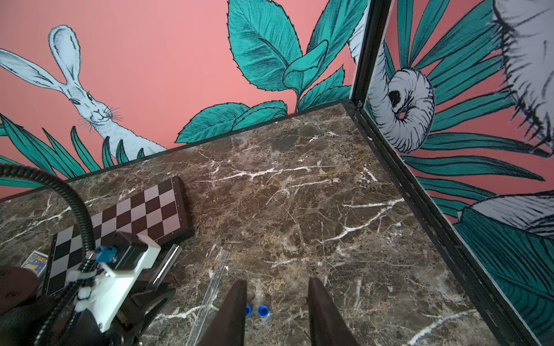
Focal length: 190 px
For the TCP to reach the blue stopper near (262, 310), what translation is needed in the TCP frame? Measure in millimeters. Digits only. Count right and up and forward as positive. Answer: (-20, -232, 129)
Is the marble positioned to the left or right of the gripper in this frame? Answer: right
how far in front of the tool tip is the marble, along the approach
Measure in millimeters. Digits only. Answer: 299
